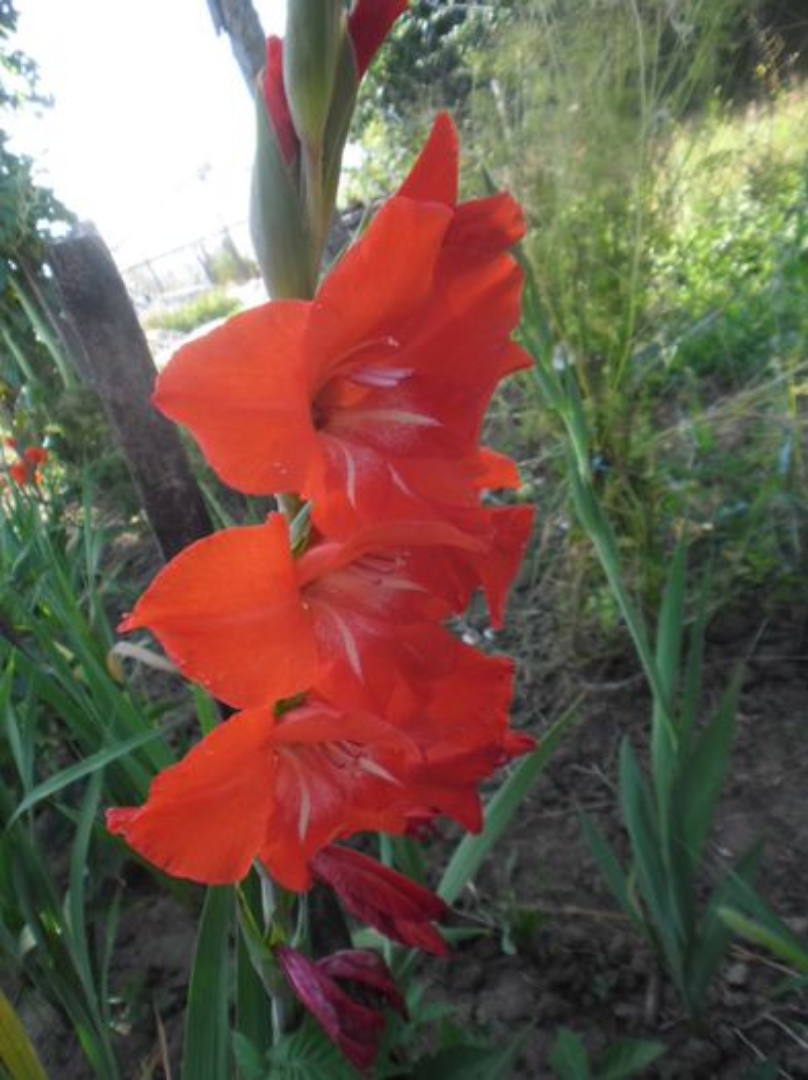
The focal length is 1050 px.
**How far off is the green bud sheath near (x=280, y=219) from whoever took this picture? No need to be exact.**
Estimated at 27 centimeters.

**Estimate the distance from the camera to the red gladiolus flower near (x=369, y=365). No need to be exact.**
The camera is 27 centimeters from the red gladiolus flower near (x=369, y=365).

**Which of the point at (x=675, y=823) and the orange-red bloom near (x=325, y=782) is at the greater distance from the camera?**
The more distant is the point at (x=675, y=823).

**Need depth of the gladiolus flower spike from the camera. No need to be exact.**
It's 28 centimeters away.

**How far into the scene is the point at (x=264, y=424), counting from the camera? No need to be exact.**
25 centimeters.

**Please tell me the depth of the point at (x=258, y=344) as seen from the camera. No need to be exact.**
It's about 24 centimeters away.

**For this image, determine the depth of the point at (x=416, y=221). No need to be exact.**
It's roughly 24 centimeters from the lens.

